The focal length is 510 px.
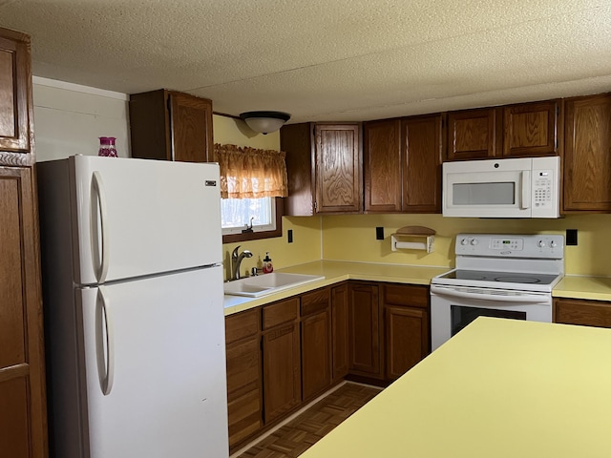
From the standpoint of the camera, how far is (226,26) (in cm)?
182

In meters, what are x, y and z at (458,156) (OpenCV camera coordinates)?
(1.06, -0.51, 3.54)

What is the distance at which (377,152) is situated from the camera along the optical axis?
12.8 feet

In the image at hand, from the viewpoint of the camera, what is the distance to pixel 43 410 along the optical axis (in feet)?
6.30

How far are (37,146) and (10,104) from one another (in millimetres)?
759

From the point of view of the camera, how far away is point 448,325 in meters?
3.36

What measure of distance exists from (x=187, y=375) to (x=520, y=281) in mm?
2144

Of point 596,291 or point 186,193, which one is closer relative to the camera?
point 186,193

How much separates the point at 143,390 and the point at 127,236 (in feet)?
2.10

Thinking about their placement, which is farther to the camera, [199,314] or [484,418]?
[199,314]

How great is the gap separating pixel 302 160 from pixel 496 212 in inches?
57.9

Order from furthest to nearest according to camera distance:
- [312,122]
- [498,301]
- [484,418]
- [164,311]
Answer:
[312,122]
[498,301]
[164,311]
[484,418]

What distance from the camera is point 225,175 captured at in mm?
3424

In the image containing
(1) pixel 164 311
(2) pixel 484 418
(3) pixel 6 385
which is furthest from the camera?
(1) pixel 164 311

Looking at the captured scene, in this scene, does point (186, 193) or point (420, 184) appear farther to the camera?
point (420, 184)

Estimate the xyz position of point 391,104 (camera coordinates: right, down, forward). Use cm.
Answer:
(56, -81, 333)

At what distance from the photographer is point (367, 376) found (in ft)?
12.6

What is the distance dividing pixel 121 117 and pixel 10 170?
1163mm

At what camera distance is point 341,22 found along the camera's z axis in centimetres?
181

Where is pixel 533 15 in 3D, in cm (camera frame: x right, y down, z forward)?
(79, -74, 178)

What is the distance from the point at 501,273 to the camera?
3.63 meters

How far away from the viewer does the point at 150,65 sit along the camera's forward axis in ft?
7.55

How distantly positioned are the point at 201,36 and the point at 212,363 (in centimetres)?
145
